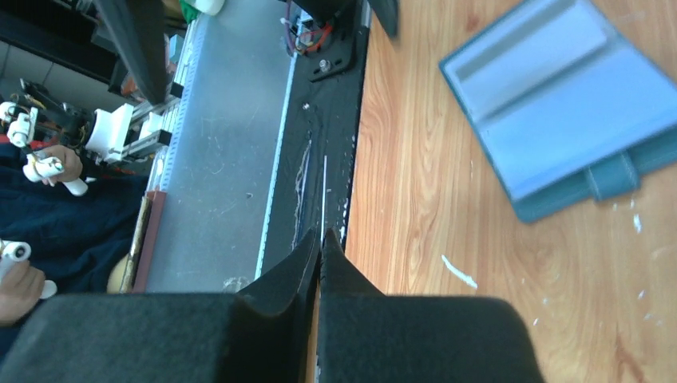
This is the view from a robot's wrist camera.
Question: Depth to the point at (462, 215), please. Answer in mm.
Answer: 257 millimetres

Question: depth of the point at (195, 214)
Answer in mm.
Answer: 547 millimetres

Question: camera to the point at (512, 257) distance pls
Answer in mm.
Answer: 227 millimetres

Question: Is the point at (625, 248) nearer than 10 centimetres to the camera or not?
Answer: no

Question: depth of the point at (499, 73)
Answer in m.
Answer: 0.252 metres

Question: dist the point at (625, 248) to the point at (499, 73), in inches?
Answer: 5.5 inches

